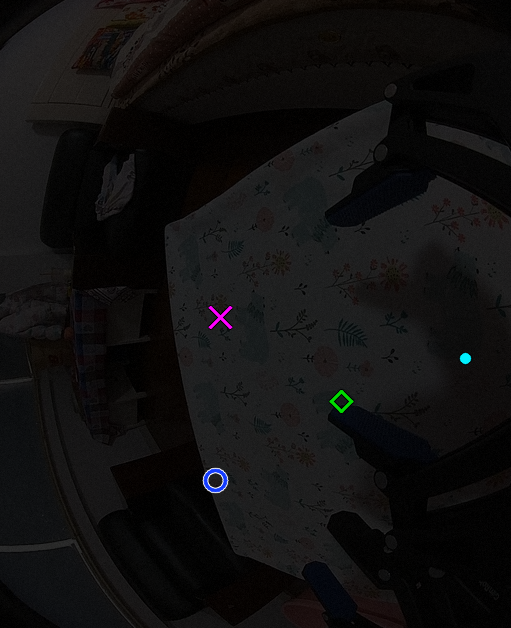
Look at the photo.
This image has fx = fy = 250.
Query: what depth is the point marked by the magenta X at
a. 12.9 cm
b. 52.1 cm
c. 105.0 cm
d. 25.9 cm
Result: d
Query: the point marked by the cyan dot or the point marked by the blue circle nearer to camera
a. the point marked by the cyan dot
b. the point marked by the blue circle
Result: a
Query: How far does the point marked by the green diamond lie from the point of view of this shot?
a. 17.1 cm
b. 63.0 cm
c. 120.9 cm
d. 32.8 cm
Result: a
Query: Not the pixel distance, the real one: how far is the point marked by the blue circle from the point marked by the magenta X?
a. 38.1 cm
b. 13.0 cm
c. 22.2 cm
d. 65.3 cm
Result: c
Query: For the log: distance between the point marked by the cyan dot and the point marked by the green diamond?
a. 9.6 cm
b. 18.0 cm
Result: a
